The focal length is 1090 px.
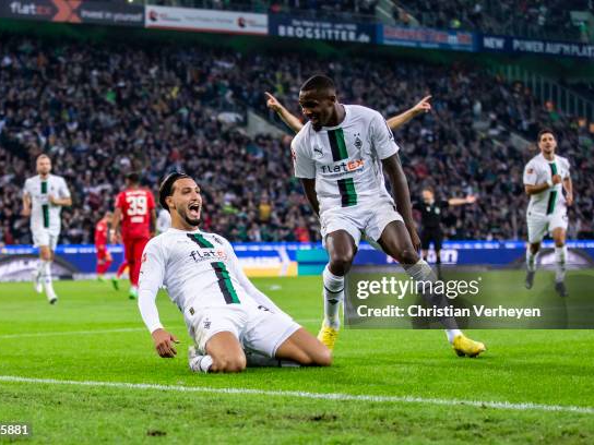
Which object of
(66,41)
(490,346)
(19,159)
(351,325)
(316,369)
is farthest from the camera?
(66,41)

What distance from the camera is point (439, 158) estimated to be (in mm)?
41475

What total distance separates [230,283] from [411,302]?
3337 millimetres

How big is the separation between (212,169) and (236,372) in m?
29.1

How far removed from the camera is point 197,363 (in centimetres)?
762

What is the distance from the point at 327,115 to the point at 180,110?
100 feet

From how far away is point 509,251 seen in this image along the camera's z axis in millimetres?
33018

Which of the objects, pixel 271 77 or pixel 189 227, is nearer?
pixel 189 227

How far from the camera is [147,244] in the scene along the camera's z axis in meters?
7.83

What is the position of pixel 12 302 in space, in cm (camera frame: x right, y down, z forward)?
(-480, 135, 1824)

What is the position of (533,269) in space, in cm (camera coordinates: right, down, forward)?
(387, 78, 1780)

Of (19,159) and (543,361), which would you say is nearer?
(543,361)

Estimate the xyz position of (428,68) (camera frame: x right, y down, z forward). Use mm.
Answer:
(5777, -6785, 47730)

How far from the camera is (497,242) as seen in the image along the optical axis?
3355 cm

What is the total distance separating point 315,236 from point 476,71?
17.5 m

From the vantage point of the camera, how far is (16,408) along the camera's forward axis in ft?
19.2

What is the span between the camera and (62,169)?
33.5 m

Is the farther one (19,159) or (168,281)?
(19,159)

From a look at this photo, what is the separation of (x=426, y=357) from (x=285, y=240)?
82.4 ft

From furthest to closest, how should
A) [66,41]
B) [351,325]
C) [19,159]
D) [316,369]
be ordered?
1. [66,41]
2. [19,159]
3. [351,325]
4. [316,369]

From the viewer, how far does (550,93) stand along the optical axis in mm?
49549

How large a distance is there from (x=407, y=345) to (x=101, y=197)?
23915 mm

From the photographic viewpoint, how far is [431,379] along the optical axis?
23.2 feet
